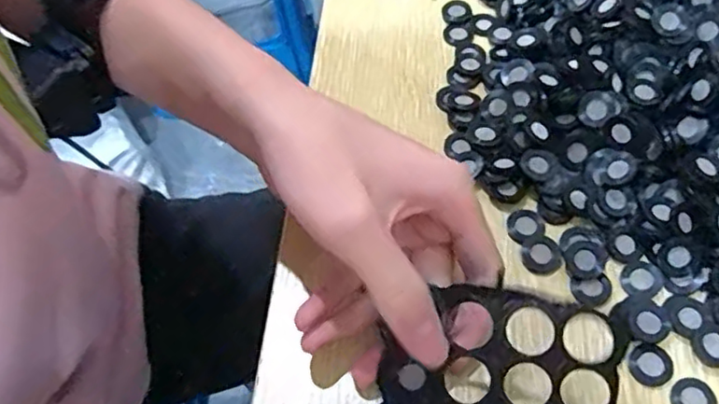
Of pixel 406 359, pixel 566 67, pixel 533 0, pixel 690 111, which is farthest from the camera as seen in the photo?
pixel 533 0

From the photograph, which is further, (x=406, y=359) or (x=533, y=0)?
(x=533, y=0)

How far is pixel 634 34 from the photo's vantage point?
1.097ft

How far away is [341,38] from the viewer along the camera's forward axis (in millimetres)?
392

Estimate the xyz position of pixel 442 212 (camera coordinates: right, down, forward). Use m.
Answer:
(0.034, 0.004, 0.255)

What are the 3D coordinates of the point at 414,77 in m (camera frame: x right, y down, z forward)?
(0.033, -0.073, 0.373)

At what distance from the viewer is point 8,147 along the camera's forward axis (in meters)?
0.266

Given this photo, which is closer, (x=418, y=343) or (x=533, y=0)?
(x=418, y=343)

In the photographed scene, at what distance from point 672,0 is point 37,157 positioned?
1.046 feet

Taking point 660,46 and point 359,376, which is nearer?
point 359,376

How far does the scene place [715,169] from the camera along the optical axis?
0.290 metres

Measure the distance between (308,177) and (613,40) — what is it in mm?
203

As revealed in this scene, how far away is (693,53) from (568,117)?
7.3 cm

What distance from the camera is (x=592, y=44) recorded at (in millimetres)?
343

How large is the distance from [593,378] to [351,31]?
0.251 m

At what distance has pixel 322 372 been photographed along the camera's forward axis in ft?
0.896

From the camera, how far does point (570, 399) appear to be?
244mm

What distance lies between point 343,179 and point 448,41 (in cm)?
18.9

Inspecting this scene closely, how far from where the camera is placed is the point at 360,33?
1.291 feet

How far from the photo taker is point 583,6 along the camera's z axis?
361 mm

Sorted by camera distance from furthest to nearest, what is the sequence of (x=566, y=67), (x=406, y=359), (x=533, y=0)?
(x=533, y=0) > (x=566, y=67) > (x=406, y=359)

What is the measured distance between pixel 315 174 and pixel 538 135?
0.141 m

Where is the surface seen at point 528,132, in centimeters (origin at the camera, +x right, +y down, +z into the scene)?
(8.8, -3.6, 32.4)
